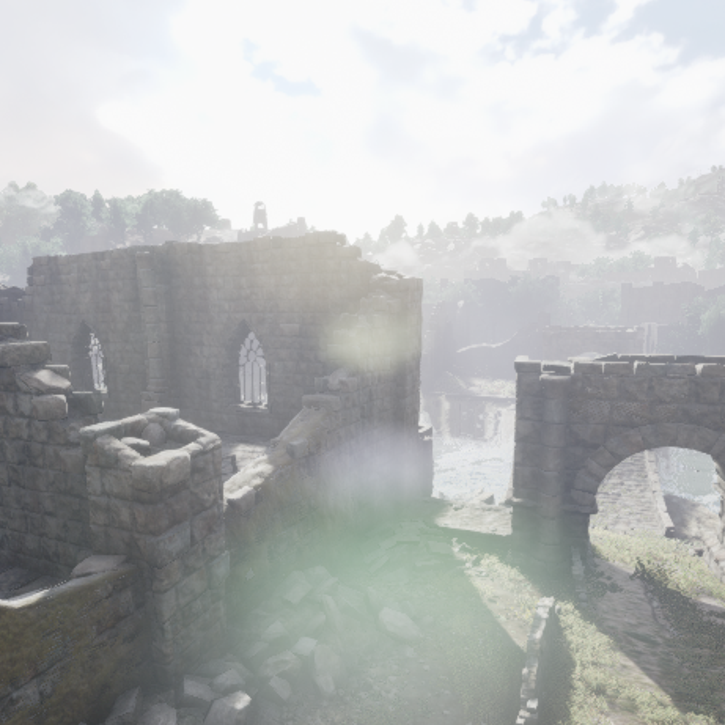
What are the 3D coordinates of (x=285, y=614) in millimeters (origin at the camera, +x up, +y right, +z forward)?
(-4674, -1424, 9070)

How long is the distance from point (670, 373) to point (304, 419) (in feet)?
29.1

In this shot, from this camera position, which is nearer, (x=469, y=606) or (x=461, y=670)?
(x=461, y=670)

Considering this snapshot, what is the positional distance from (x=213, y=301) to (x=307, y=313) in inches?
159

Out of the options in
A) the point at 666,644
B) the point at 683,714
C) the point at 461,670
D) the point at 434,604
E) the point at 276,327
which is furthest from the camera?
the point at 276,327

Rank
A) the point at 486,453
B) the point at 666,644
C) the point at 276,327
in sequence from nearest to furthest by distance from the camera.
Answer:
1. the point at 666,644
2. the point at 276,327
3. the point at 486,453

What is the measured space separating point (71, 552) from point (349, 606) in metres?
4.92

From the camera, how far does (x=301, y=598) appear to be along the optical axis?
30.7ft

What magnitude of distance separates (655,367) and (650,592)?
5.44m

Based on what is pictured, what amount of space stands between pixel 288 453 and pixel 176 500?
12.3 feet

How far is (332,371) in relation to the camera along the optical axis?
13210 millimetres

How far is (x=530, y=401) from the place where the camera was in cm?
1294

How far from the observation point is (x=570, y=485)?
1280 cm

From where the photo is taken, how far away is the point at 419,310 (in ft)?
52.9

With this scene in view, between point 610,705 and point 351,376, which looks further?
point 351,376

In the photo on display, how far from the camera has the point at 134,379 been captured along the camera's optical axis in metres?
21.0

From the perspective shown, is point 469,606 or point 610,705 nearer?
point 610,705

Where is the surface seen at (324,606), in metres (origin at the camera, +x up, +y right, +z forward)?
(-4.55, -0.70, 9.10)

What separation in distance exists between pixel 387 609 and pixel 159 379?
45.1 feet

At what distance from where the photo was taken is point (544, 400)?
12.7 meters

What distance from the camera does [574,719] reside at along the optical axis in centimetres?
687

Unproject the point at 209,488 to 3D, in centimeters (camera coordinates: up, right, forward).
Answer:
(-195, -234, 772)

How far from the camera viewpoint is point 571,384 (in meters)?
12.6
